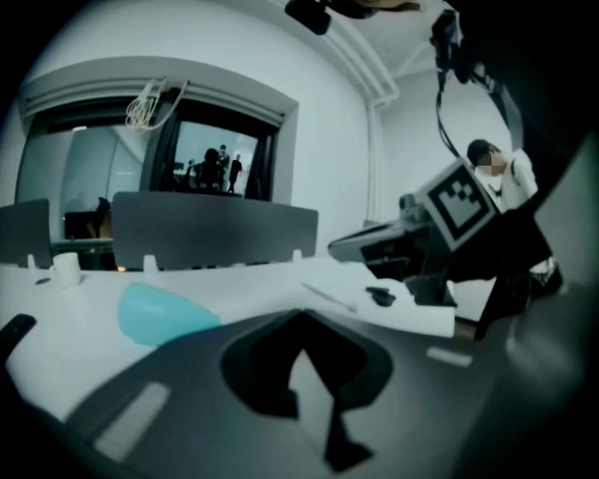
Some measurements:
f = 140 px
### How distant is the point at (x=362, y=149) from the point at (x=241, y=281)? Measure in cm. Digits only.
167.6

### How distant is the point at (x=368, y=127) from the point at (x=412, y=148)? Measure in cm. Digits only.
59.2

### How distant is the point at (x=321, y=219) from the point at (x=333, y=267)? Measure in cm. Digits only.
46.5

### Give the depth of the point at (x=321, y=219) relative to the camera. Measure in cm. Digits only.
98.4

